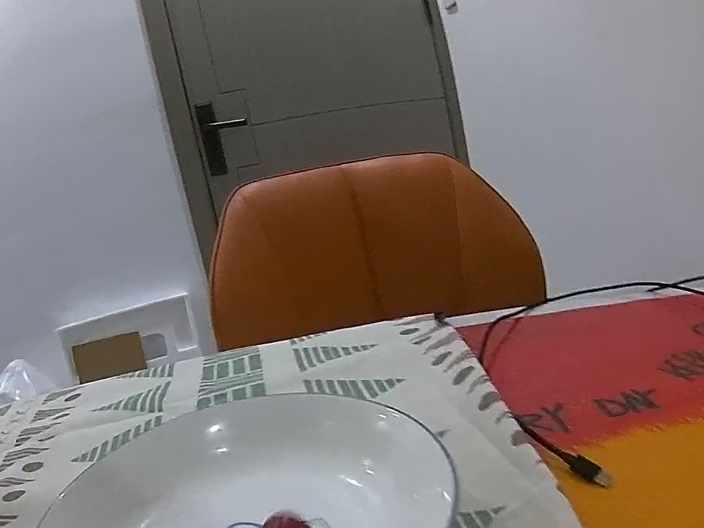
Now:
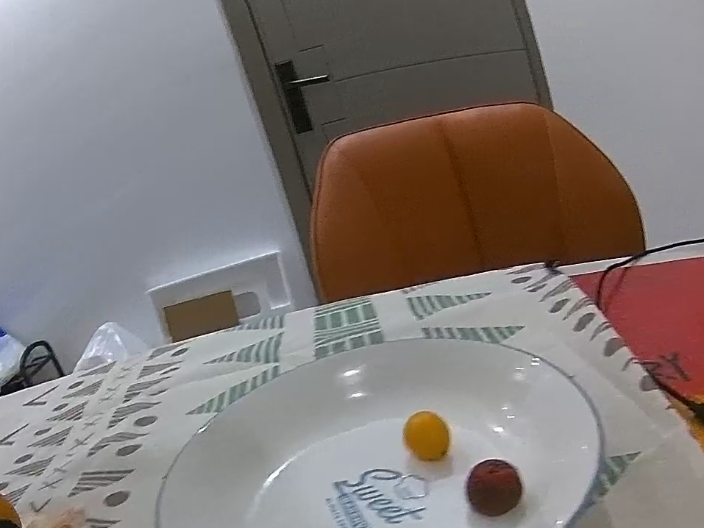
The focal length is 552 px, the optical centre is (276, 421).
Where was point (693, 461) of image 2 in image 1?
[558, 515]
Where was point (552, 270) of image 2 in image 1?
[440, 322]
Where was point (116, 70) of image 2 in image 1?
[41, 103]
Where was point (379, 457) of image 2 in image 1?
[244, 511]
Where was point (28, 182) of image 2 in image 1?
out of view
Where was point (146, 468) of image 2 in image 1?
[28, 514]
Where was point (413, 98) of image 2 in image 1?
[329, 145]
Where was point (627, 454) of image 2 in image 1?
[492, 509]
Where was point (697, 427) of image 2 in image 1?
[570, 480]
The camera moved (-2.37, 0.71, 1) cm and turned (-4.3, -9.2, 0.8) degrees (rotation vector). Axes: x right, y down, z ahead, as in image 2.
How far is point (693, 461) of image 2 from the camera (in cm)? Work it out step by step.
Same point in image 1: (558, 515)
Lens distortion: too large to triangulate
Depth by eye: about 19.8 cm
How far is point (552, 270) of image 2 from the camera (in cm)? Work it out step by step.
Same point in image 1: (440, 322)
Lens distortion: too large to triangulate
Depth by eye: about 43.6 cm
